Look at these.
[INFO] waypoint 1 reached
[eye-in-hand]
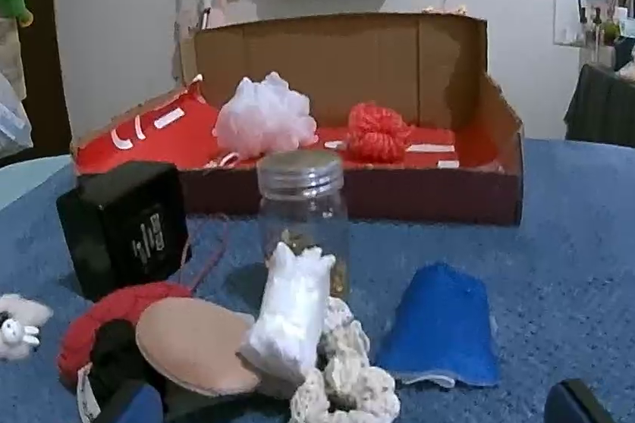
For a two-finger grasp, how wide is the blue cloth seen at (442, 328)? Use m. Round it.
0.05m
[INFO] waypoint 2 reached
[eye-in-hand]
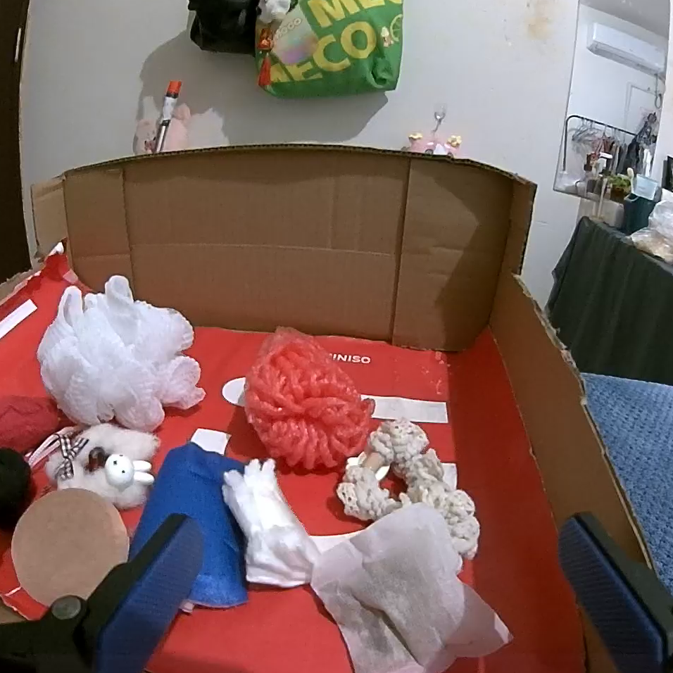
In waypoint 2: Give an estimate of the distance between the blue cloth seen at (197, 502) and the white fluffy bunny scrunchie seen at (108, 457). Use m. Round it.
0.06m
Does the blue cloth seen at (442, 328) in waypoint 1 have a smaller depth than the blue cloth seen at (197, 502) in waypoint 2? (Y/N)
N
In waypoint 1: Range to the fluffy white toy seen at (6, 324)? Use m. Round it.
0.20m
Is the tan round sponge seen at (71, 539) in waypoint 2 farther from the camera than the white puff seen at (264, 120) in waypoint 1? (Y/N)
N
